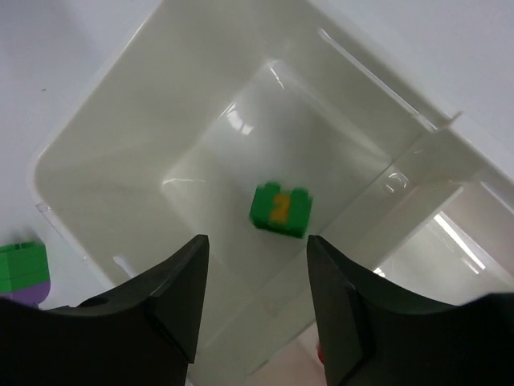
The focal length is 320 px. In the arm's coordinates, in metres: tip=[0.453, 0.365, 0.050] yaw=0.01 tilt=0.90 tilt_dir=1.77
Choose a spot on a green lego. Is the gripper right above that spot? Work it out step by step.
Green lego: at (279, 211)
Going straight down, the gripper lands at: (275, 233)
Gap right in the picture ≈ 0.005 m
Gap up in the picture ≈ 0.014 m
Picture right, in the arm's axes = (cos(yaw), sin(yaw)) = (cos(0.01), sin(0.01)) = (1.000, 0.010)
Picture up, in the arm's axes = (-sin(yaw), cos(yaw)) = (-0.010, 1.000)
Move = gap right * picture right + gap up * picture up = 0.005 * (1.000, 0.010) + 0.014 * (-0.010, 1.000) = (0.005, 0.014) m
New position = tip + move = (0.453, 0.365) + (0.005, 0.014) = (0.458, 0.379) m
Length of the move = sqrt(0.005^2 + 0.014^2) = 0.015 m
Lined up (within 0.02 m)? 0.015 < 0.02, so yes
